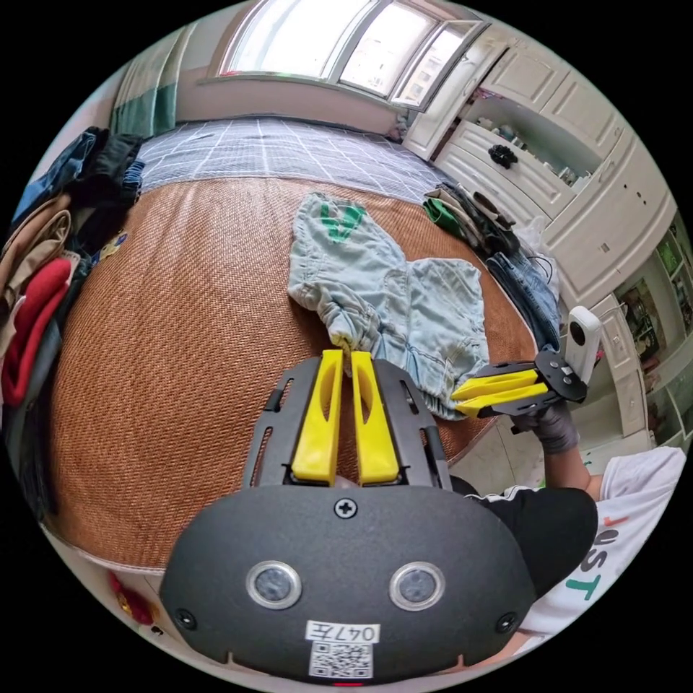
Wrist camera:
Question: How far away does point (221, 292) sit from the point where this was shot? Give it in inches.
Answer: 23.4 in

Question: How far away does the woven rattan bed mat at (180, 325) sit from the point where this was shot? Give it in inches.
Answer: 19.6 in

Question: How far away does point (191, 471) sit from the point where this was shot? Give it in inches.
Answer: 14.5 in

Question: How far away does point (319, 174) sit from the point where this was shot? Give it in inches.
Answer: 49.6 in

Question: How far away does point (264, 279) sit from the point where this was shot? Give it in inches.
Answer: 26.7 in

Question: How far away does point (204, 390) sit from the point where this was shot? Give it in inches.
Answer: 18.4 in

